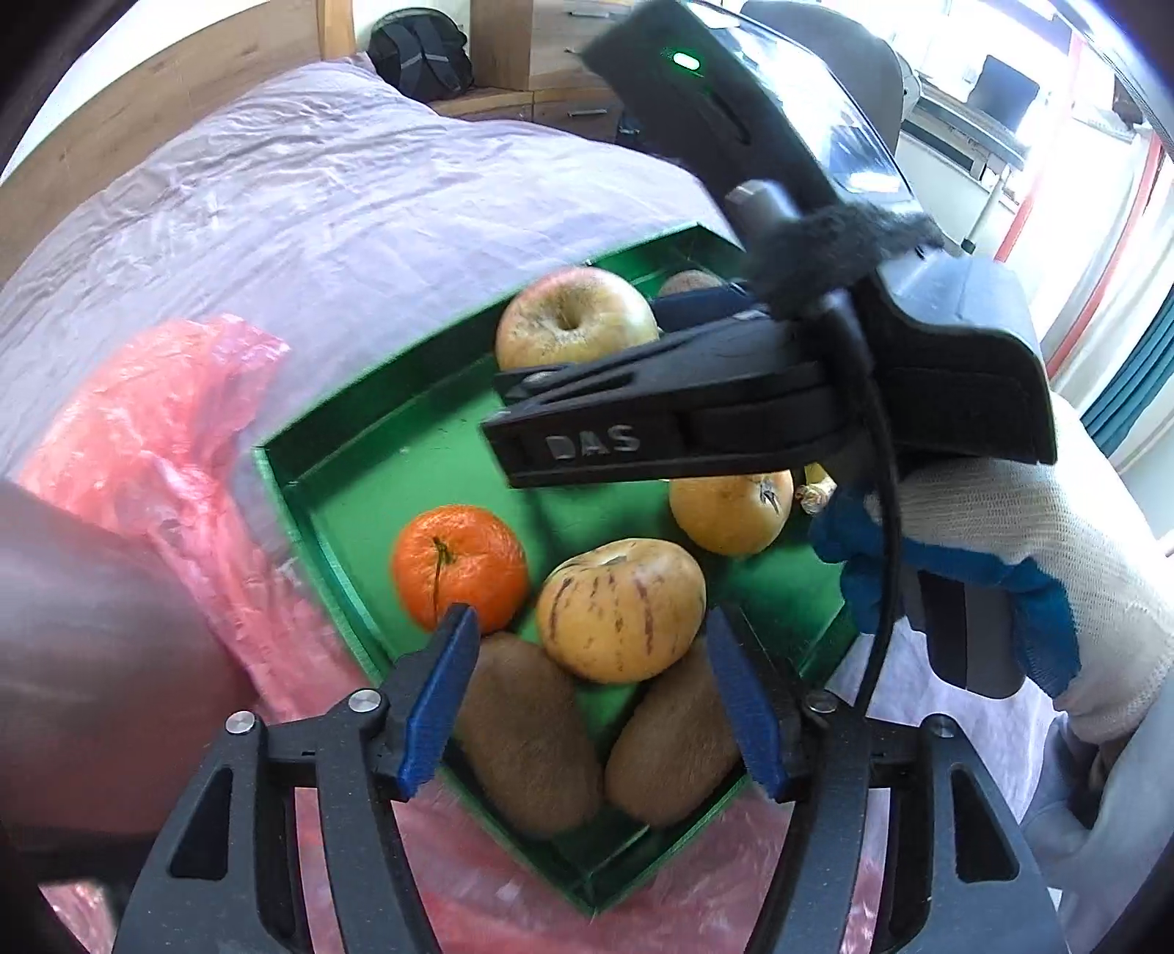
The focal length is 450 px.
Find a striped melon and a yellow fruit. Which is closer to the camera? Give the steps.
Striped melon: pixel (621, 611), depth ≈ 12.3 cm
Yellow fruit: pixel (731, 514), depth ≈ 15.2 cm
Comparison: 12.3 < 15.2
Answer: striped melon
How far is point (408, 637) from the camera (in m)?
0.151
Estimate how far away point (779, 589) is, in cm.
16.9
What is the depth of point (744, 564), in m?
0.174
